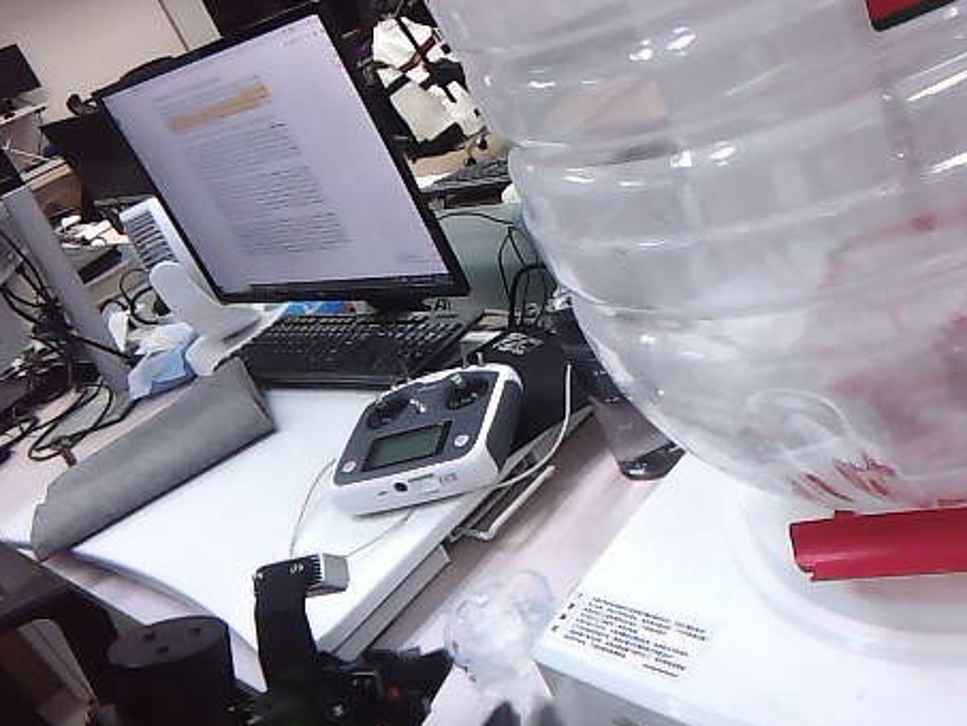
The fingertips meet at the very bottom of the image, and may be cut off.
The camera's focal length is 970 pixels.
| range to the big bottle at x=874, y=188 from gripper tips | 185 mm |
